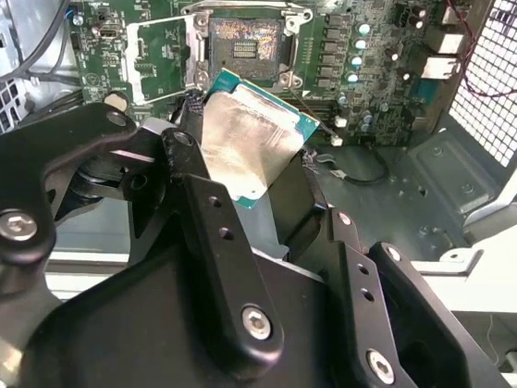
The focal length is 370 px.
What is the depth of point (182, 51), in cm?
30.4
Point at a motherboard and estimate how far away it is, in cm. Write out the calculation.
Location: (341, 29)
Endpoints: (72, 44), (464, 44)
Span in pixels = 464 - 72 = 392 px
True span ≈ 30.3 cm
Depth = focal length * true span / span in pixels = 370 * 30.3 / 392 = 28.6 cm
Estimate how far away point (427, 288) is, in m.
0.100
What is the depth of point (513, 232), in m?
0.215
